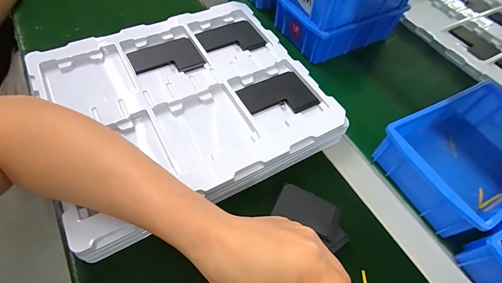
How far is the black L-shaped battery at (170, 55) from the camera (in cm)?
39.1
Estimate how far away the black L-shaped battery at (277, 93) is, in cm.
36.5
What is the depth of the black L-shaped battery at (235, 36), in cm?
42.4
